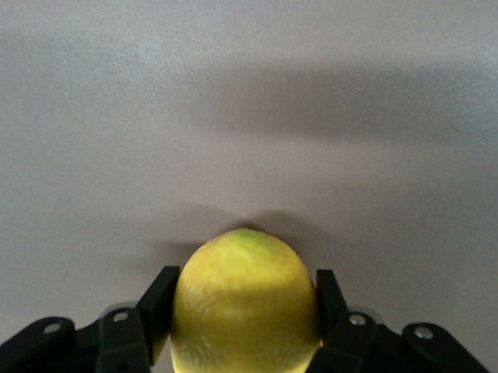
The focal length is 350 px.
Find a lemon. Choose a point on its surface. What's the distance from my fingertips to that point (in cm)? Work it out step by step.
Where the fingertips would meet: at (247, 293), depth ≈ 16.4 cm
Lemon: at (245, 314), depth ≈ 12.1 cm
Forward = object depth - fingertip depth = 12.1 - 16.4 = -4.3 cm
Right of the fingertips ≈ 0.2 cm
Down from the fingertips ≈ -0.9 cm
Distance = sqrt(forward^2 + right^2 + down^2) = sqrt((-4.3)^2 + 0.2^2 + (-0.9)^2) = 4.4 cm
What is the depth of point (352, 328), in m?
0.11
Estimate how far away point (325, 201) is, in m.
0.16
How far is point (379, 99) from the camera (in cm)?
14.9
